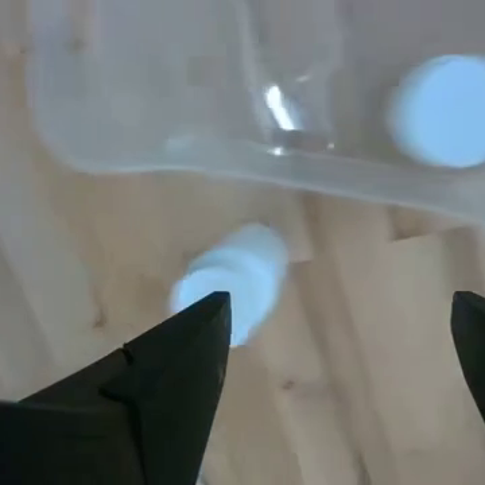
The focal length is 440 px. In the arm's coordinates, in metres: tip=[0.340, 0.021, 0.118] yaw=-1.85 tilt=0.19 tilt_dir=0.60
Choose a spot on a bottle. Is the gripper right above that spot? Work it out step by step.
Bottle: pixel (235, 280)
Spot straight below the gripper: (364, 216)
Error right in the image ≈ -0.051 m
Error up in the image ≈ -0.016 m
Image right, in the arm's axes = (cos(yaw), sin(yaw)) = (cos(-1.85), sin(-1.85)) = (-0.276, -0.961)
Image up, in the arm's axes = (-sin(yaw), cos(yaw)) = (0.961, -0.276)
Move = error right × image right + error up × image up = -0.051 × (-0.276, -0.961) + (-0.016) × (0.961, -0.276) = (-0.001, 0.053) m
Goal = tip + move = (0.340, 0.021) + (-0.001, 0.053) = (0.339, 0.074) m
Distance to move = √((-0.001)² + 0.053²) = 0.053 m
Lined up (within 0.02 m)? 0.053 ≥ 0.02, so no
